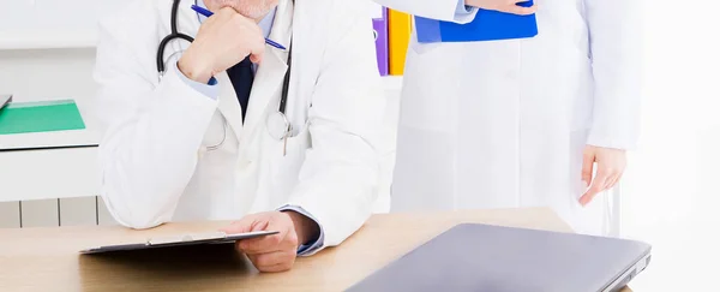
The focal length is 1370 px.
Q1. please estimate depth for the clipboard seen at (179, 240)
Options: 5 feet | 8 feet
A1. 5 feet

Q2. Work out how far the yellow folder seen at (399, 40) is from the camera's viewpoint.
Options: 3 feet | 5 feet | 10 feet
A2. 10 feet

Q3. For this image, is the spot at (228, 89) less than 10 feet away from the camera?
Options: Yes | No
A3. Yes

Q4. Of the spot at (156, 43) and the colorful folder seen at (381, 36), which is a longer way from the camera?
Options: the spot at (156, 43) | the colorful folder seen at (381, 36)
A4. the colorful folder seen at (381, 36)

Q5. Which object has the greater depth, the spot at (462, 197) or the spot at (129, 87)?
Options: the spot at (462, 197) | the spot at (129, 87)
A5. the spot at (462, 197)

